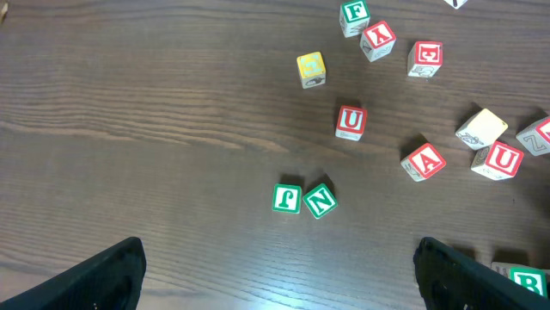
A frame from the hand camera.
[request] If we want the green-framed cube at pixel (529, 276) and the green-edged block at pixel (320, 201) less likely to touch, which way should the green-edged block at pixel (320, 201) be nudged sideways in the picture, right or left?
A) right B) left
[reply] B
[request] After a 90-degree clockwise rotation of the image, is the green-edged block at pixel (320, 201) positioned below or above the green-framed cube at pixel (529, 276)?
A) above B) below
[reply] A
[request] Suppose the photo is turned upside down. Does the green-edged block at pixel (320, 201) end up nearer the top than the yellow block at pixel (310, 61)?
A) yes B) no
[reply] A
